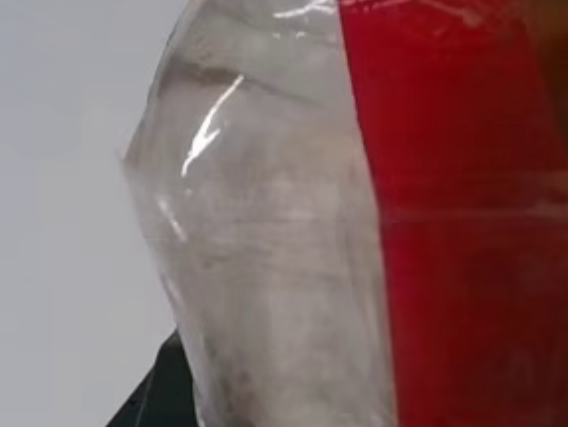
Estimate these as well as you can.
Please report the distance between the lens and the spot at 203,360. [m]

0.062

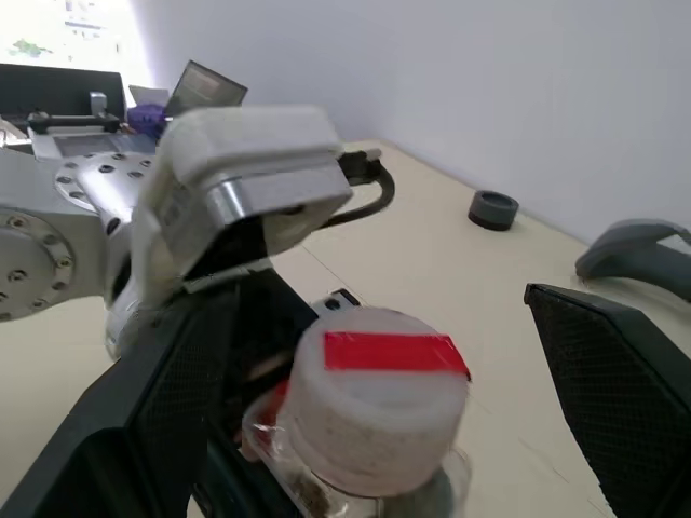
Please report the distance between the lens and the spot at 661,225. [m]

0.433

